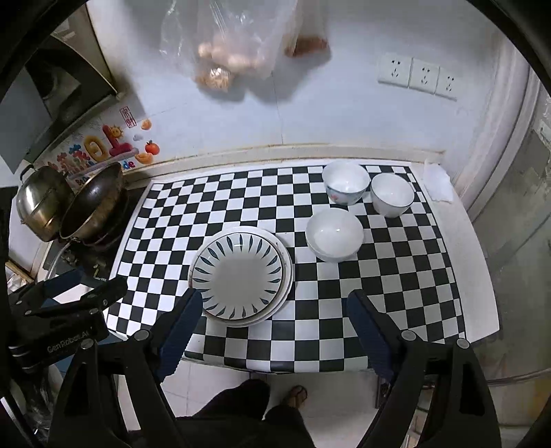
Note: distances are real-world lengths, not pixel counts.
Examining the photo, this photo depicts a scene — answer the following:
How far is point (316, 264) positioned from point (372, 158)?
0.390 m

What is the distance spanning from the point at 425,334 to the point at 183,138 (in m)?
0.787

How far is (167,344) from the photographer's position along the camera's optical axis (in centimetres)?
7.1

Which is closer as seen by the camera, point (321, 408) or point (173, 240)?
point (173, 240)

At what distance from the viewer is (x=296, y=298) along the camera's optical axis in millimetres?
377

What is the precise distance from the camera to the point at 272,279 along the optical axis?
1.224 feet

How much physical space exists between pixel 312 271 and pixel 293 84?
0.430m

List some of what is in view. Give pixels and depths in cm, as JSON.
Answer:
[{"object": "stacked leaf-patterned white plates", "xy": [240, 275], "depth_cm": 39.6}, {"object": "checkered black-and-white tabletop", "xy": [341, 310], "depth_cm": 35.1}]

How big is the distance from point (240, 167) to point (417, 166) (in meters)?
0.553

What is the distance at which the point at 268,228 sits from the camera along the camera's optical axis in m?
0.472

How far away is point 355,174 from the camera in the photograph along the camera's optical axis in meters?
0.458

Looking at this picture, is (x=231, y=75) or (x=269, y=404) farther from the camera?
(x=269, y=404)

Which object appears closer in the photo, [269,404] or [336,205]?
[336,205]

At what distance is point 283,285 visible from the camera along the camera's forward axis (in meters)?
0.358

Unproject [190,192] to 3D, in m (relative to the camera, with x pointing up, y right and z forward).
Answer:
(0.120, -0.246, 0.579)

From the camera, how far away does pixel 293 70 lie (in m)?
0.381

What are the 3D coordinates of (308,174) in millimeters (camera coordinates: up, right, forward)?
(158, 91, 552)

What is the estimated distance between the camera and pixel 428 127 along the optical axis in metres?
0.440
